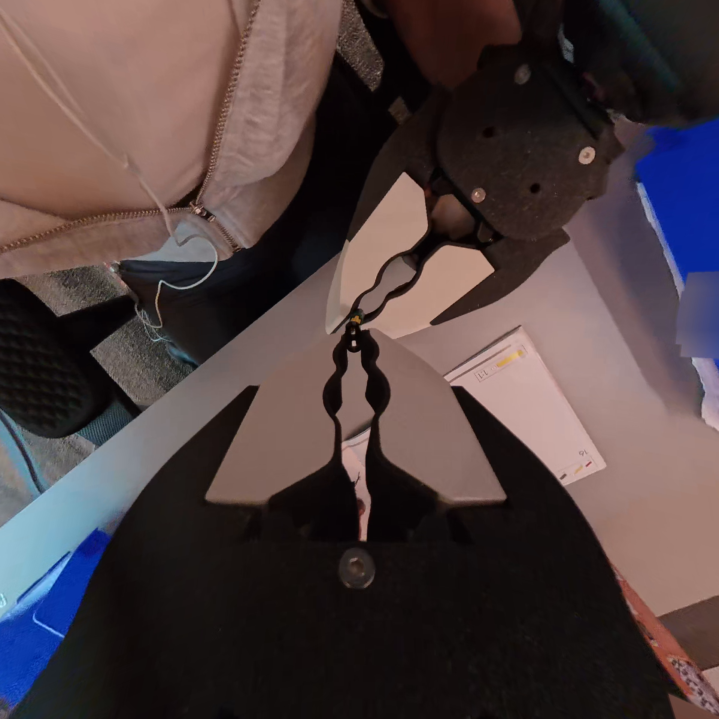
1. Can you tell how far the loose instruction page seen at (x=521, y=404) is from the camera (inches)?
11.1 inches.
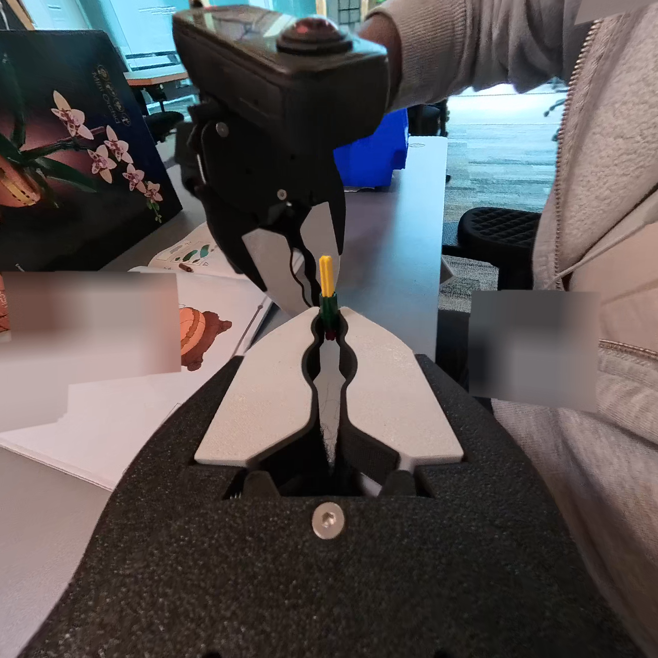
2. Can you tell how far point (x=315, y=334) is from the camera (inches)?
4.2 inches.
